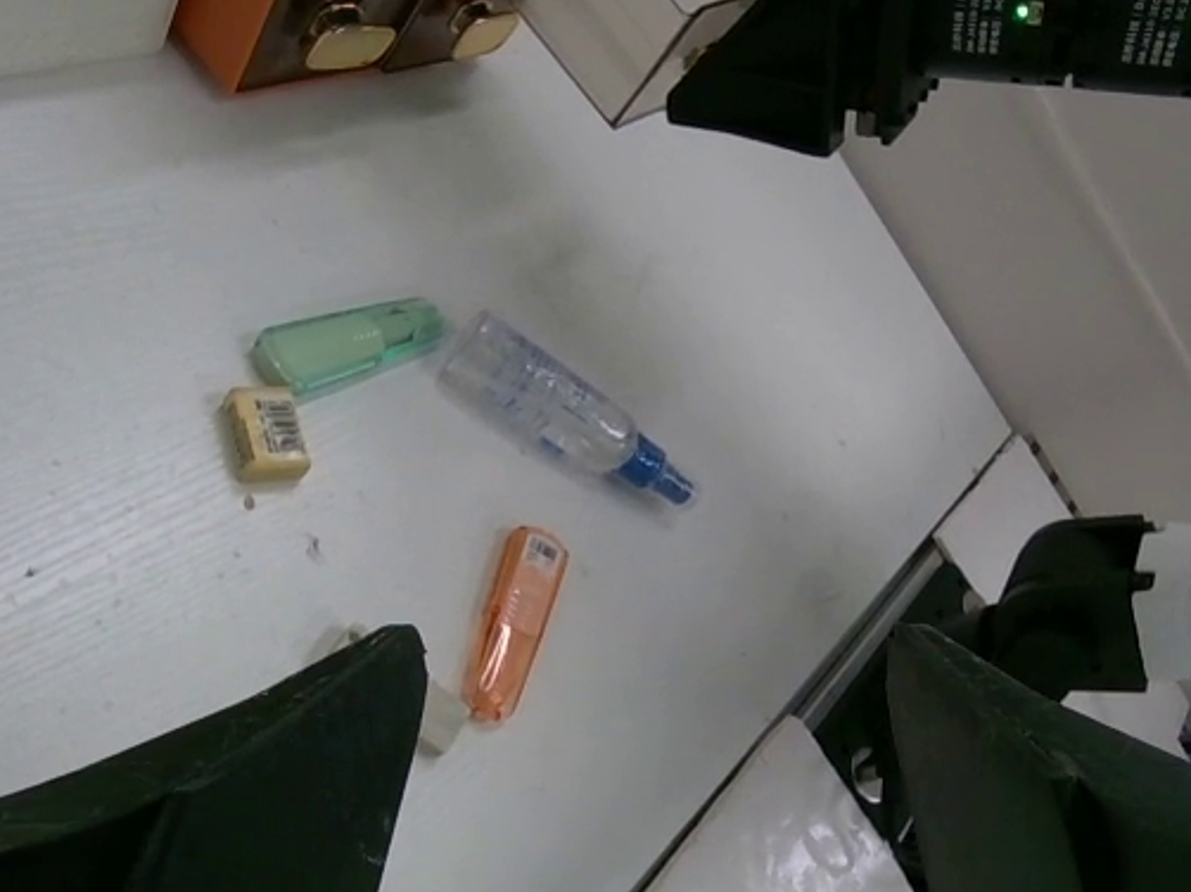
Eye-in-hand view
In this photo, which edge of the orange tube @ (516,622) faces toward the yellowish eraser @ (266,430): left or right?
Answer: left
After a 180-degree roll of the camera about its lens axis, is the yellowish eraser @ (266,430) pictured to the right or left of the orange tube @ (516,622)?
Answer: right
Which direction, left or right, would a camera pan that heads away from the green capped tube @ (349,347)?
Answer: right
